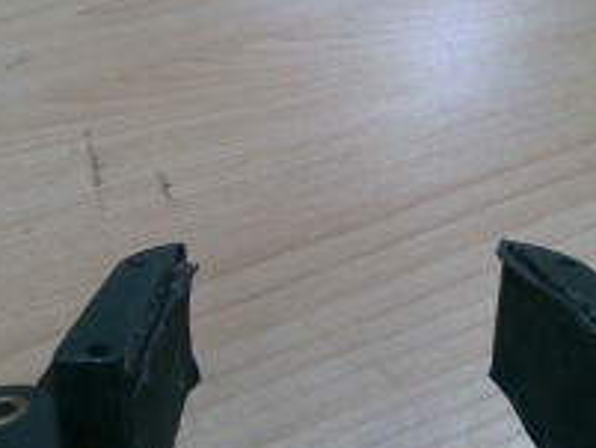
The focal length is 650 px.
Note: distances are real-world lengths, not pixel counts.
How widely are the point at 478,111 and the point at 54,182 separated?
0.486 feet

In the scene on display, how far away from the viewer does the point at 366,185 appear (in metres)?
0.21

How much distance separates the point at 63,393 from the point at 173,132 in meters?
0.17

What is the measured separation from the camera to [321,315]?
0.18m

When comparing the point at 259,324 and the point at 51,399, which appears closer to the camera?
the point at 51,399

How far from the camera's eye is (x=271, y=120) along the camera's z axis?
0.759ft

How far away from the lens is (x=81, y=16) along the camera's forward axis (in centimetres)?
28.2

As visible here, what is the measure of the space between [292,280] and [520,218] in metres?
0.07

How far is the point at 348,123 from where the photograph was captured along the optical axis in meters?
0.23

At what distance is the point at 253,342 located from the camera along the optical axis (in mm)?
171

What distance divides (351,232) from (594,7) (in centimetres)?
15.7

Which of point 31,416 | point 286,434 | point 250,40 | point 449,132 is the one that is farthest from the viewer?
point 250,40

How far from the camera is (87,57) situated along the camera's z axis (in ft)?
0.86

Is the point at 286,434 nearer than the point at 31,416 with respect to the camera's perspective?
No

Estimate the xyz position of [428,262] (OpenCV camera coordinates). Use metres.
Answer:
(0.038, 0.011, 0.187)

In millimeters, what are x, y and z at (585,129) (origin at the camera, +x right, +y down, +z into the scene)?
(97, -32, 222)

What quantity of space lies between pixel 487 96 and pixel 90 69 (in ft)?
0.50

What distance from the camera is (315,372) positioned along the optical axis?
165 mm

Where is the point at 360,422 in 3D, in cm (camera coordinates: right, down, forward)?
(1.5, 4.9, 15.6)

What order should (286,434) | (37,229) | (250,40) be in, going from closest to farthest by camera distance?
(286,434) → (37,229) → (250,40)

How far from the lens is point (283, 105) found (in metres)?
0.24

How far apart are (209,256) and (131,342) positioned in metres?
0.12

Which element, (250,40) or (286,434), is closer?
(286,434)
